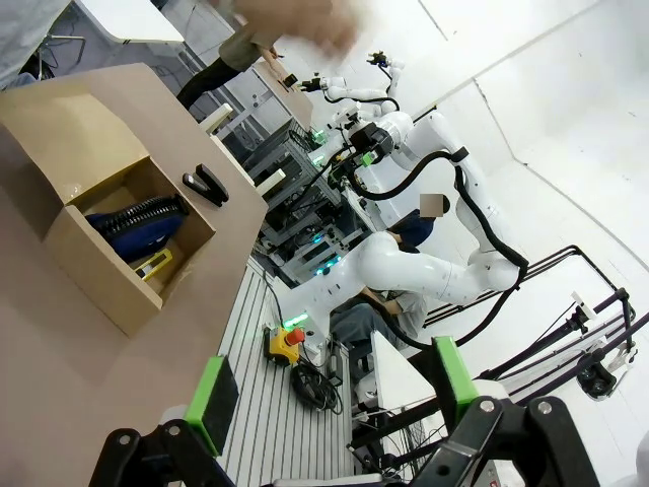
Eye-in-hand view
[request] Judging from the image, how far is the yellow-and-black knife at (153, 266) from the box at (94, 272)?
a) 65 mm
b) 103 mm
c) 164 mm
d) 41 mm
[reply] c
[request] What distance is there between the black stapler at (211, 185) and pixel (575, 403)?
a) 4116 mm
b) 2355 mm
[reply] b
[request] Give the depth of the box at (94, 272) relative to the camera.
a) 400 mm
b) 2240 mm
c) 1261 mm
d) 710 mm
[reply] a
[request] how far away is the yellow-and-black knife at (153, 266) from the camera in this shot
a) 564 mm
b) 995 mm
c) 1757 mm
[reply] a
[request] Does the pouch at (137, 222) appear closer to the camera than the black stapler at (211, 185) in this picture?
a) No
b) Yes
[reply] b
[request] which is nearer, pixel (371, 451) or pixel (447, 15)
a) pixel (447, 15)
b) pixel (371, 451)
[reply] b
